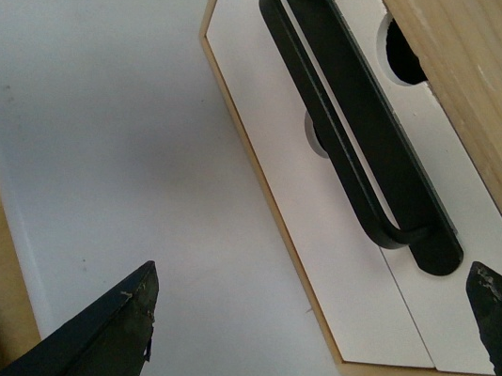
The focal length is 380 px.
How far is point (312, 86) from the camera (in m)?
0.19
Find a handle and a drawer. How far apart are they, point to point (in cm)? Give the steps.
Handle: at (426, 229), depth ≈ 17.9 cm
Drawer: at (385, 312), depth ≈ 23.6 cm
Difference in the image plane ≈ 5.9 cm
Depth difference = 23.6 - 17.9 = 5.7 cm
Distance = sqrt(difference in the image plane^2 + depth difference^2) = sqrt(5.9^2 + 5.7^2) = 8.2 cm
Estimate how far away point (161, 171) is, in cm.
31.5
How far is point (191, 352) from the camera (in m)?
0.27
